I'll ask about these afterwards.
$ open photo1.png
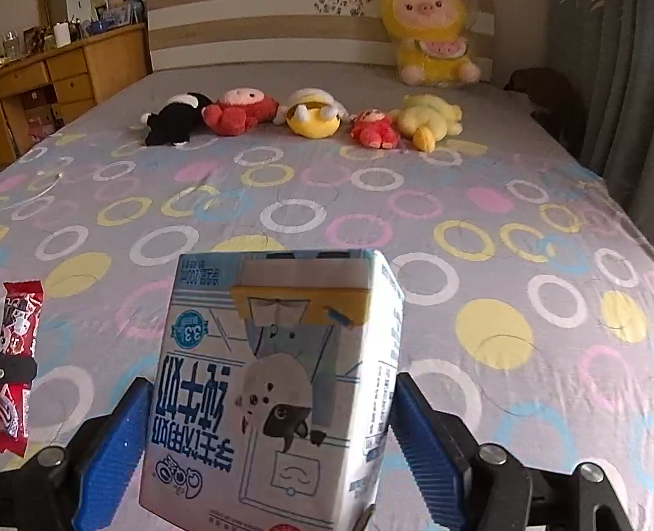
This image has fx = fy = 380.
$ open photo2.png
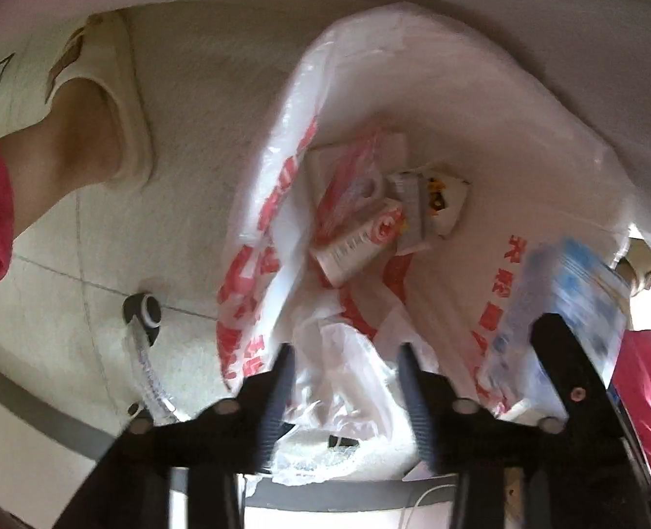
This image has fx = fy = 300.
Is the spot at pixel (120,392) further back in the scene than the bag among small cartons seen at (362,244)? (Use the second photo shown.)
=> yes
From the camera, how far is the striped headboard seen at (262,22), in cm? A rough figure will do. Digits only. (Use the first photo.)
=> 155
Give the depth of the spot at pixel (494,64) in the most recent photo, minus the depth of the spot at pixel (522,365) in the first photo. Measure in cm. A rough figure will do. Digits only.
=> -31
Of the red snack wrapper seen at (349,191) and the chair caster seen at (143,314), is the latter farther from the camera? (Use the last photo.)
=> yes
